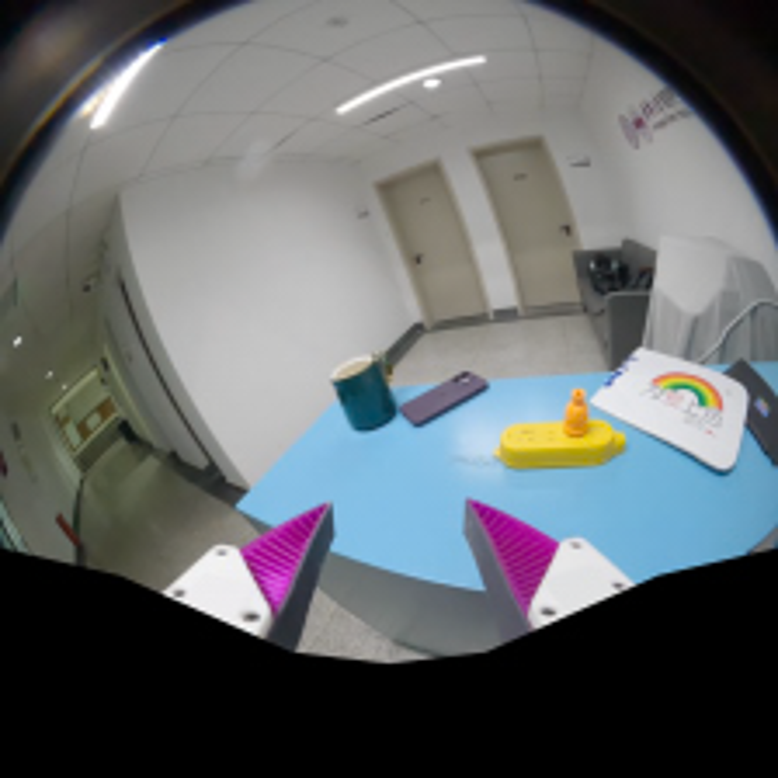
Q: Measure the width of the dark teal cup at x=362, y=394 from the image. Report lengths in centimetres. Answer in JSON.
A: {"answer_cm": 9.3}
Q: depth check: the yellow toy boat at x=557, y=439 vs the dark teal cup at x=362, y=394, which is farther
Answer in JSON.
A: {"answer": "dark teal cup"}
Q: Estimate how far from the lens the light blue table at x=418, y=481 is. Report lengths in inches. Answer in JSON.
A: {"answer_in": 15.9}
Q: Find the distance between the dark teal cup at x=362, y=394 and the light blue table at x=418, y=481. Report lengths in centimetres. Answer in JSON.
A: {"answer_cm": 19.1}
